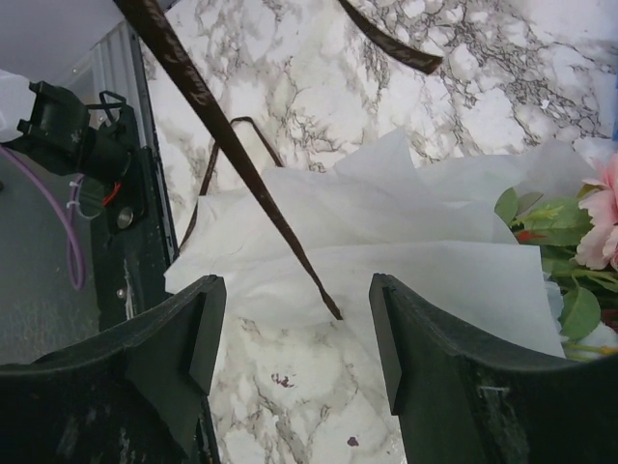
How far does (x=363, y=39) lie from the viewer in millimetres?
408

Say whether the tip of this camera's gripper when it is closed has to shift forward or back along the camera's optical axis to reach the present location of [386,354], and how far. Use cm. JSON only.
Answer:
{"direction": "back", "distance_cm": 2.1}

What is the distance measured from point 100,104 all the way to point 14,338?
0.38 metres

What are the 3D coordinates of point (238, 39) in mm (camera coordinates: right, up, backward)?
(-99, 261, -502)

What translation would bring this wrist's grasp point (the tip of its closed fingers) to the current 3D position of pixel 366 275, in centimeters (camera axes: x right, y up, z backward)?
(4.8, -1.3, -14.9)

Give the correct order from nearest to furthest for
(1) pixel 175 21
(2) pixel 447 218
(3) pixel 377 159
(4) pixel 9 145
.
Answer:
(2) pixel 447 218 < (3) pixel 377 159 < (4) pixel 9 145 < (1) pixel 175 21

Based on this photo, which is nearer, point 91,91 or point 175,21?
point 175,21

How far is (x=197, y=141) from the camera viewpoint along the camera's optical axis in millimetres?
488

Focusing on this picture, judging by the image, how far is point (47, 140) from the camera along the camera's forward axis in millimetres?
411

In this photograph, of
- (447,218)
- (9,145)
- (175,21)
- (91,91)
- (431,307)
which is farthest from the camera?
(91,91)

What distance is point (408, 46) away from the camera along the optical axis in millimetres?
379

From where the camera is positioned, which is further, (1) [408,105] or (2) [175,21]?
(2) [175,21]

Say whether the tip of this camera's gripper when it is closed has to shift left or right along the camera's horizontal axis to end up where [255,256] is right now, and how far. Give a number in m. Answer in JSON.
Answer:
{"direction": "left", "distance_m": 0.052}

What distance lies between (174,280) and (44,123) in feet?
0.73

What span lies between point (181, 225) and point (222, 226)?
74mm

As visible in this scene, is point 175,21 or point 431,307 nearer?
point 431,307

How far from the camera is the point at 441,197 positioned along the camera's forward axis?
1.053 ft

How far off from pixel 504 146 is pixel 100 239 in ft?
1.67

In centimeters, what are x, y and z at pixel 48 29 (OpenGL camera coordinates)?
(-44.1, 34.3, -62.5)

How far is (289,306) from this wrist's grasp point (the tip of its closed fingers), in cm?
19.9

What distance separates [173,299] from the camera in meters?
0.12

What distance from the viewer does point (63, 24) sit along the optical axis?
0.63 meters

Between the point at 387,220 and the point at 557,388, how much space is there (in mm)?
288

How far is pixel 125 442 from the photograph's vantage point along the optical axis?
0.240 ft

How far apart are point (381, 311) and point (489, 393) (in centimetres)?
8.4

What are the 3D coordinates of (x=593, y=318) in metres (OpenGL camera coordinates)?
(0.175, -0.052, -0.232)

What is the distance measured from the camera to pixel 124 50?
0.62 meters
